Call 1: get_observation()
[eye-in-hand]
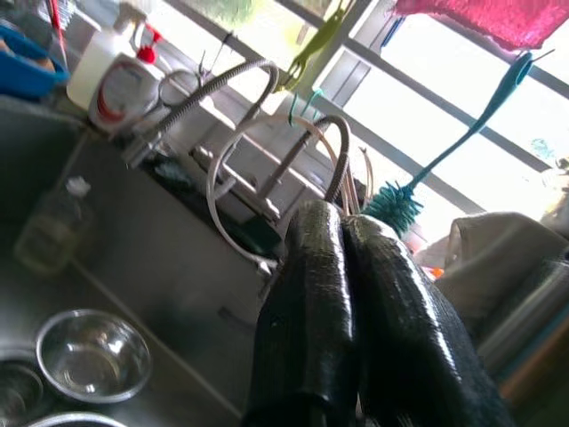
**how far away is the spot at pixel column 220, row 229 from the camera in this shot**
That's 0.561 m.

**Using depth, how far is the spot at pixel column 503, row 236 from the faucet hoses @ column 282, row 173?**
Just about 0.315 m.

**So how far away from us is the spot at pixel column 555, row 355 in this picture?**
Estimated at 0.311 m.

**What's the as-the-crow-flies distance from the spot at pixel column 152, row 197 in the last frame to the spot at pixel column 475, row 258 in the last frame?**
Just about 0.484 m.

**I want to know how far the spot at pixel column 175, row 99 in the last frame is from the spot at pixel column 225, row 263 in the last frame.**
I'd say 0.307 m.

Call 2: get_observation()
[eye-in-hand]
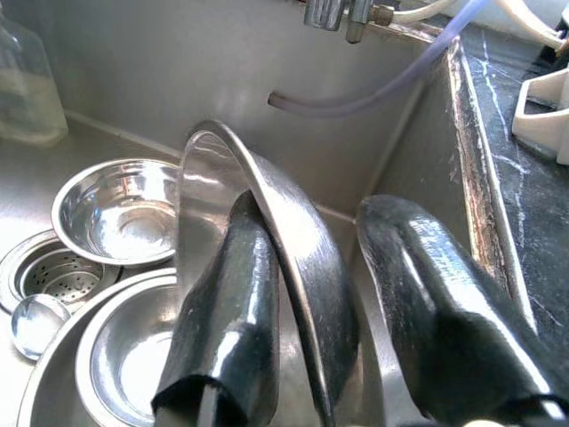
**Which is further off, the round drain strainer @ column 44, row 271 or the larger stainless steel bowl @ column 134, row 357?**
The round drain strainer lies farther out.

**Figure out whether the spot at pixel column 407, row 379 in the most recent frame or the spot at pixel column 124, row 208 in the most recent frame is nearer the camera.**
The spot at pixel column 407, row 379 in the most recent frame is closer to the camera.

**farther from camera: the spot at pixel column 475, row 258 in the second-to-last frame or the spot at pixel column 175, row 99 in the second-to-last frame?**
The more distant is the spot at pixel column 175, row 99 in the second-to-last frame.

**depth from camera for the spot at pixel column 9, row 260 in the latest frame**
Approximately 0.334 m.

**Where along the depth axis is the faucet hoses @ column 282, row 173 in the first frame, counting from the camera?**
The camera is 0.572 m from the faucet hoses @ column 282, row 173 in the first frame.

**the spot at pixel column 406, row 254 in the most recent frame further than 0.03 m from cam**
yep

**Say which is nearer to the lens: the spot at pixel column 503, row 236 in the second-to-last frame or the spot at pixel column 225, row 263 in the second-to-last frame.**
The spot at pixel column 503, row 236 in the second-to-last frame.

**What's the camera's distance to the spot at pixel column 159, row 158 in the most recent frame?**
Roughly 0.462 m.

